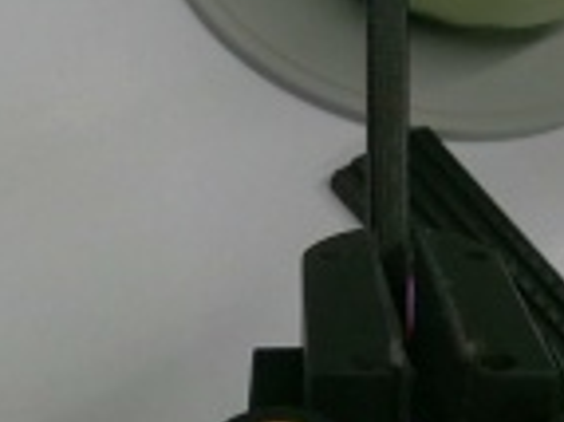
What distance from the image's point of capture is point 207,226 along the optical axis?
206 mm

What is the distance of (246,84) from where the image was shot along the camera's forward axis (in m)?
0.230

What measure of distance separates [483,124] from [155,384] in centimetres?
11.1

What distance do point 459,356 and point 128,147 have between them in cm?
15.0

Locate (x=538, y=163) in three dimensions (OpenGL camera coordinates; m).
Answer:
(0.070, 0.013, -0.229)

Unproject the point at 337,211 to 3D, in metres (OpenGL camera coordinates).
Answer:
(0.014, 0.000, -0.213)

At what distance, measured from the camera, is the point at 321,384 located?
0.076 metres

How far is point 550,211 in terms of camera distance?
222 millimetres

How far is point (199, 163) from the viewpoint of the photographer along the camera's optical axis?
215 millimetres

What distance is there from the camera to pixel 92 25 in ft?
0.768

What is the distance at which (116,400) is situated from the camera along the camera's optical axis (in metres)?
0.181

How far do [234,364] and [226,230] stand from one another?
0.112 ft

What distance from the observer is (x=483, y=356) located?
7.6cm

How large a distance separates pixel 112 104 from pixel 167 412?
8.2 centimetres

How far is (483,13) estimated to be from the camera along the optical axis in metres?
0.220

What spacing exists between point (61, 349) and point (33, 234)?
2.9cm

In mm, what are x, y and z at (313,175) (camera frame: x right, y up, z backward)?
(8, 9, -217)
